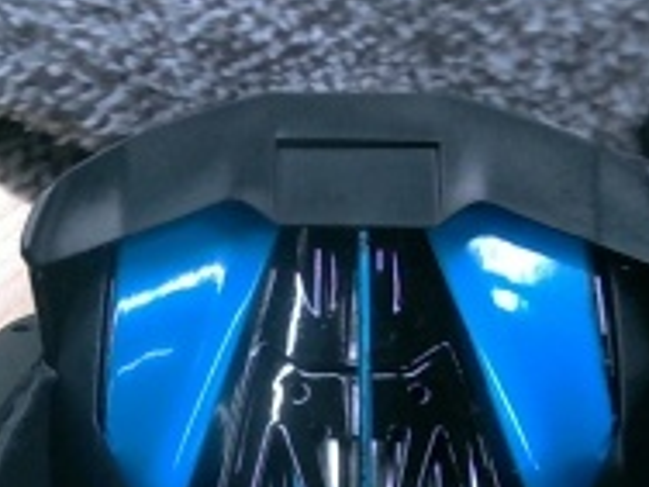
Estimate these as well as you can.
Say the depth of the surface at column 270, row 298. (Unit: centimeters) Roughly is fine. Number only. 8
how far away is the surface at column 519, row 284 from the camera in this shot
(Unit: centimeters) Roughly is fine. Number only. 8
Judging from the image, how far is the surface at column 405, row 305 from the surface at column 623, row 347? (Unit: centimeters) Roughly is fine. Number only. 2
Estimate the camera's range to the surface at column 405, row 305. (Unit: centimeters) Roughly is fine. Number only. 8
